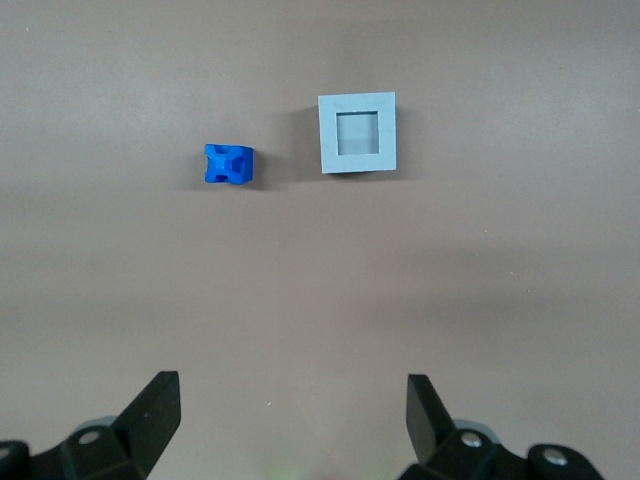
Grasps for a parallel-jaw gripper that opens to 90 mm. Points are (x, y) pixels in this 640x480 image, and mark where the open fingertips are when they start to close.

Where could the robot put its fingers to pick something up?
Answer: [[226, 187], [229, 139]]

